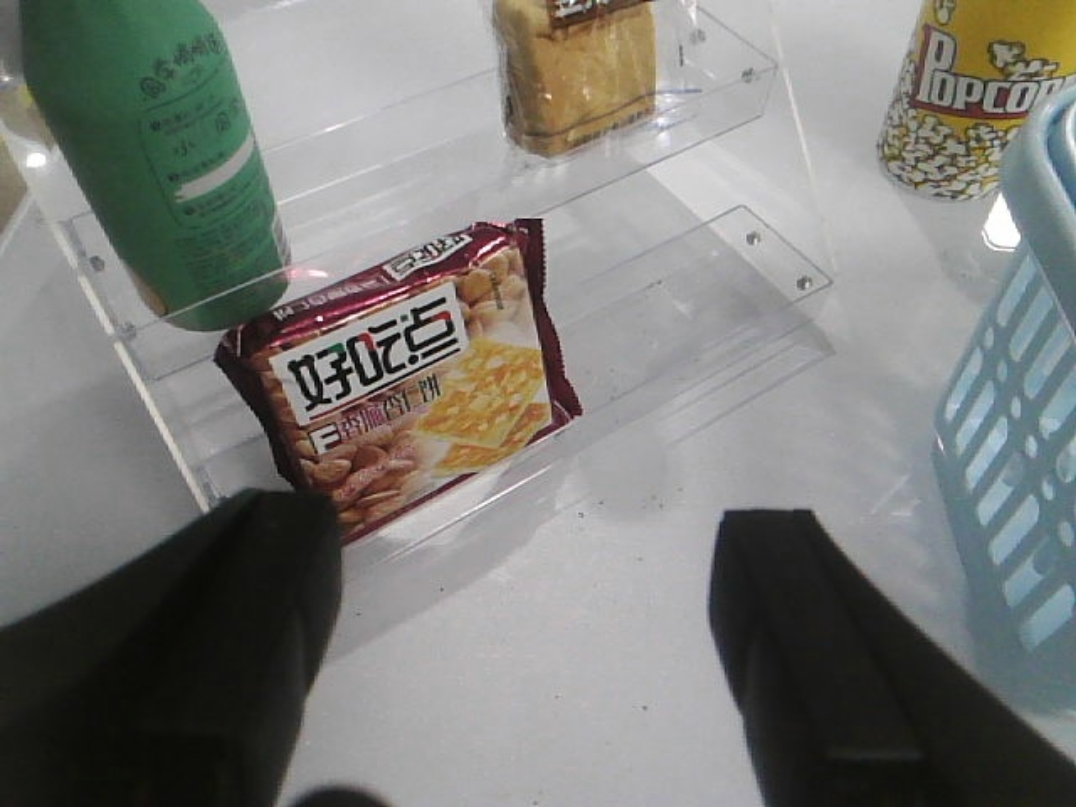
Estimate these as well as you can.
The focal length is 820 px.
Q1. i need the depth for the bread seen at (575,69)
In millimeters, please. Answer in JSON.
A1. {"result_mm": 388}

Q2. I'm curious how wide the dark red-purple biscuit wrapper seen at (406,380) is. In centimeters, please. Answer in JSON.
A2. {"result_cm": 13.6}

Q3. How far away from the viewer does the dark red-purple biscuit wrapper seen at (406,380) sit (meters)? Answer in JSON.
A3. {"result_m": 0.353}

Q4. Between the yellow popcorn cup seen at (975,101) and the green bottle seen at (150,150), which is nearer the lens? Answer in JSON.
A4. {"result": "green bottle"}

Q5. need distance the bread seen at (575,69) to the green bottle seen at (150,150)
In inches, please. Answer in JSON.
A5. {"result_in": 7.7}

